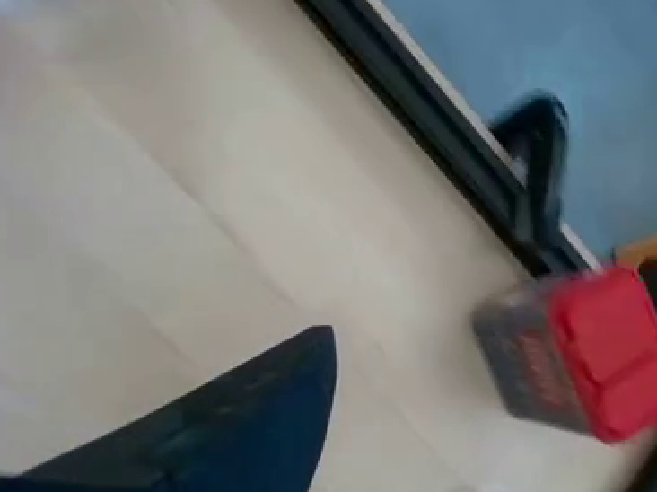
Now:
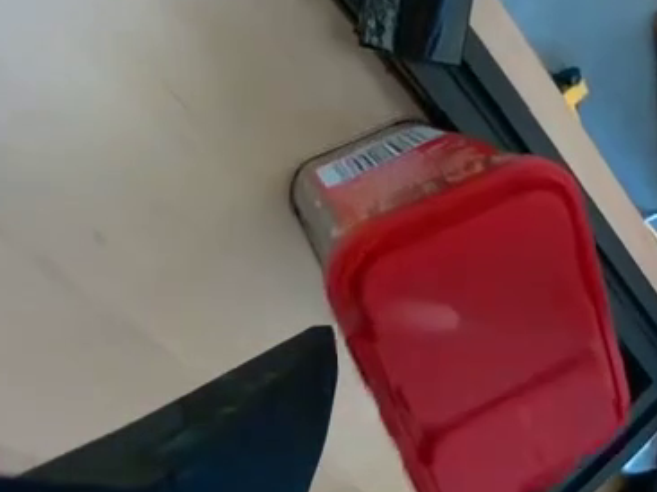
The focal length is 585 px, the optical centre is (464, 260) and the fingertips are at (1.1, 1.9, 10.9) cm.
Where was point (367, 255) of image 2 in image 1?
[568, 304]
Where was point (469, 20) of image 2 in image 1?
[560, 228]
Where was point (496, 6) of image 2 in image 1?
[567, 225]
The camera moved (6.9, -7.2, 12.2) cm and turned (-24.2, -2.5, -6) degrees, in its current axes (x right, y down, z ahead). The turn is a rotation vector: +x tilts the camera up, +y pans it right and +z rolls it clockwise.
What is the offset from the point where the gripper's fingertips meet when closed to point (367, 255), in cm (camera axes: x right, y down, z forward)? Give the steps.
In image 1: (568, 304)
Lens distortion: small
Without the rotation = (568, 304) rotated by (24.2, 2.5, 6) degrees = (610, 61)
Shift in x = 610 − 367 = 243 px
Pixels from centre = 610 − 464 = 146 px
Depth = (focal length × move right − pixels from centre × move ahead) ÷ shift = (585 × 6.9 − 146 × 12.2) ÷ 243 = (4036.5 − 1781.2) ÷ 243 = 2255.3 ÷ 243 = 9.3 cm
Right of the camera = (x − centre x) × depth ÷ focal length = (367 − 464) × 9.3 ÷ 585 = -1.5 cm
Down from the camera = (y − centre y) × depth ÷ focal length = (255 − 260) × 9.3 ÷ 585 = -0.1 cm
Offset = (right, down, depth) − fingertips = (-1.5, -0.1, 9.3) − (1.1, 1.9, 10.9) = (-2.6, -2.0, -1.6) cm
Between the fingers? no
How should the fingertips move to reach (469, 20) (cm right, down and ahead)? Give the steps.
In image 1: (560, 228)
Lens distortion: small
Without the rotation = (560, 228) rotated by (24.2, 2.5, 6) degrees = (617, -30)
Shift in x = 617 − 469 = 148 px
Pixels from centre = 617 − 464 = 153 px
Depth = (focal length × move right − pixels from centre × move ahead) ÷ shift = (585 × 6.9 − 153 × 12.2) ÷ 148 = (4036.5 − 1866.6) ÷ 148 = 2169.9 ÷ 148 = 14.7 cm
Right of the camera = (x − centre x) × depth ÷ focal length = (469 − 464) × 14.7 ÷ 585 = 0.1 cm
Down from the camera = (y − centre y) × depth ÷ focal length = (20 − 260) × 14.7 ÷ 585 = -6.0 cm
Offset = (right, down, depth) − fingertips = (0.1, -6.0, 14.7) − (1.1, 1.9, 10.9) = (-1.0, -7.9, 3.8) cm
Between the fingers? no
